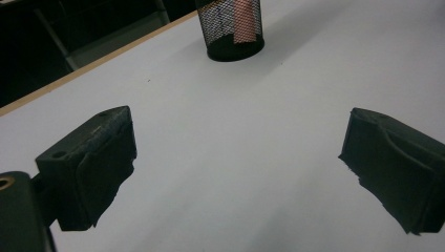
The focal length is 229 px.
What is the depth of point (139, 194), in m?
0.175
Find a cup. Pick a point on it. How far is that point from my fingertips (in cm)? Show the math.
Where the fingertips would meet: pixel (242, 130), depth ≈ 11.2 cm
Cup: pixel (226, 32), depth ≈ 29.5 cm
Ahead = object depth − fingertip depth = 29.5 − 11.2 = 18.3 cm
Right of the fingertips ≈ -0.5 cm
Down from the fingertips ≈ -12.4 cm
Straight-line distance = √(ahead² + right² + down²) = √(18.3² + (-0.5)² + (-12.4)²) = 22.1 cm
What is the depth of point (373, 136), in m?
0.076
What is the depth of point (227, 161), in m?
0.182
